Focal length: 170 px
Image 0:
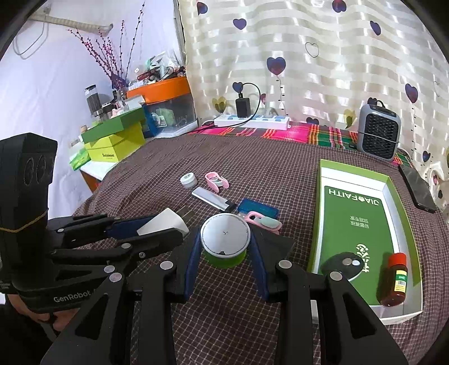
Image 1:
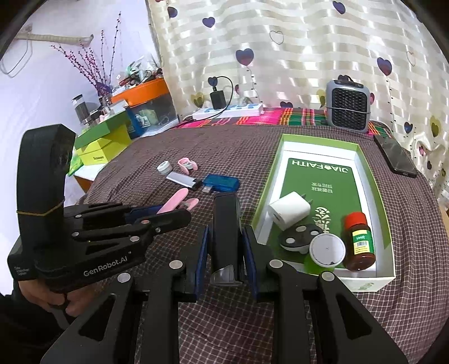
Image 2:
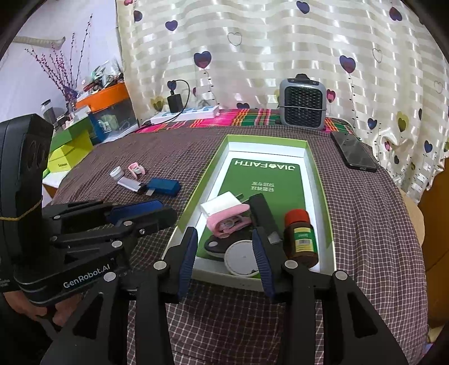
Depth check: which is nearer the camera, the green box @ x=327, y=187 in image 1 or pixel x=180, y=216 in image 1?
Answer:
pixel x=180, y=216 in image 1
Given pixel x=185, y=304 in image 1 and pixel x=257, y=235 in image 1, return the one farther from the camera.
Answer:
pixel x=257, y=235 in image 1
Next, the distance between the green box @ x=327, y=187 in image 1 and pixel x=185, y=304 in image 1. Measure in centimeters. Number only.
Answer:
23.3
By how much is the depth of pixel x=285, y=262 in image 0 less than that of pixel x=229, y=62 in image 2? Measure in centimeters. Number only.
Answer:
38.0
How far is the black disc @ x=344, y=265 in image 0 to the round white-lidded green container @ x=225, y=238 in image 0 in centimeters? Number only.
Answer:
12.6
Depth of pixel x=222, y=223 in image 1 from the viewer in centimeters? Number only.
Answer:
11.2
